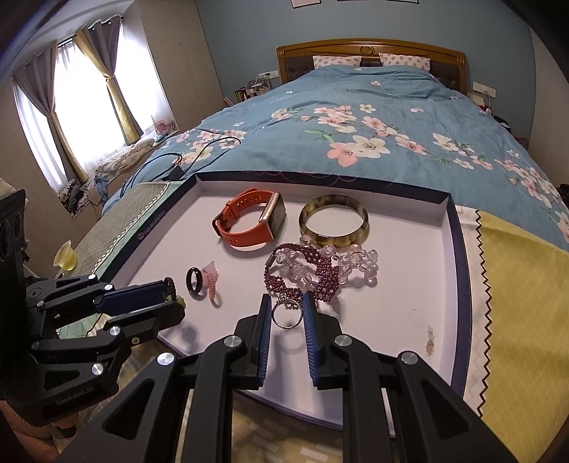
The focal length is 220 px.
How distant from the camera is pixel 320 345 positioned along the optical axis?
3.08 inches

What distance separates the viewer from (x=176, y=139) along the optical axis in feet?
2.949

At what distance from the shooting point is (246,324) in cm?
9.4

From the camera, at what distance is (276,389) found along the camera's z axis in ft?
0.366

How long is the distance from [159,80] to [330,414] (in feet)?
8.702

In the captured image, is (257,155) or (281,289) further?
(257,155)

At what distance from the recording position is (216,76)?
2.073 metres

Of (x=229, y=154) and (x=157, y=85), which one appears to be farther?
(x=157, y=85)

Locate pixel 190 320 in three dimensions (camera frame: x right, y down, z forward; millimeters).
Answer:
(-75, 58, 154)

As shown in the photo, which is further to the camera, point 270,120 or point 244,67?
point 244,67

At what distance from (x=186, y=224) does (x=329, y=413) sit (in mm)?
237

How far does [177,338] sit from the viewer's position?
14.5 centimetres

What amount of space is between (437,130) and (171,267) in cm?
84.4

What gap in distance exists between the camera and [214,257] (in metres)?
0.195

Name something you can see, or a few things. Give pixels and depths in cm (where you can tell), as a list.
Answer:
- woven purple bead bracelet (301, 274)
- orange rubber-strapped watch (249, 222)
- bed (356, 116): 56.3 cm
- plain black ring (194, 281)
- glossy mottled brown bangle (334, 220)
- pink ring (212, 281)

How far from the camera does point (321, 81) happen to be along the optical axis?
49.09 inches

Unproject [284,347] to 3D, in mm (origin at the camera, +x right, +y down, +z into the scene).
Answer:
(-1, 65, 129)

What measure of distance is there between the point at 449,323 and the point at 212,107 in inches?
116.40
